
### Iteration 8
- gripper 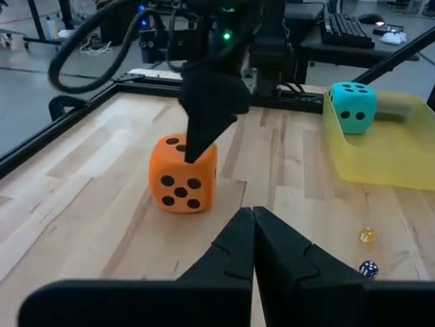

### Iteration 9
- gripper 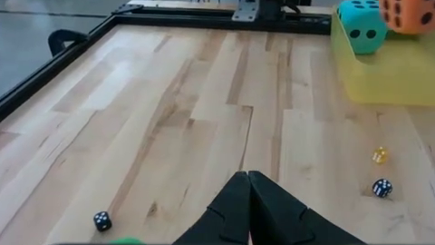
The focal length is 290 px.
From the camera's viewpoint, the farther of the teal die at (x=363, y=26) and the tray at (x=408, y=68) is the teal die.
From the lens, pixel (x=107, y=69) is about 54.4 cm away.
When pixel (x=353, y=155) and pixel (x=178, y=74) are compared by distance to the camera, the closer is pixel (x=353, y=155).
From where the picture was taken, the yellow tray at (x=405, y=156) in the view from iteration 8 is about 40.7 cm away.
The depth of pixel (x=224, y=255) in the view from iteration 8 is 6.8 cm.
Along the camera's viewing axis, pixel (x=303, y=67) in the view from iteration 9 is 52.8 cm out.
